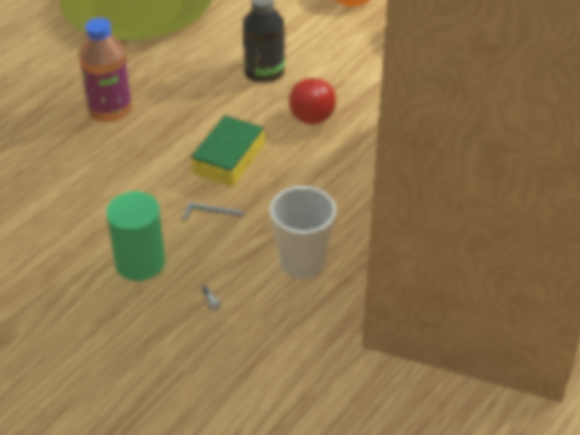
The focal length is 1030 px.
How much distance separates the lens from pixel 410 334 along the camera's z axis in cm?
103.9

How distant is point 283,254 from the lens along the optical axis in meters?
1.12

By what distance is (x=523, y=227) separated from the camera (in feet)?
2.93

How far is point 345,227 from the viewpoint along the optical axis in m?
1.20

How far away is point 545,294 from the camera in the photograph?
94.0 centimetres

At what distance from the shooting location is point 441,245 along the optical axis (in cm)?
94.1

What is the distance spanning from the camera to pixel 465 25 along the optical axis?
774 mm

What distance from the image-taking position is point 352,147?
1.30 metres

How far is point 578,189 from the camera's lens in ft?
2.78
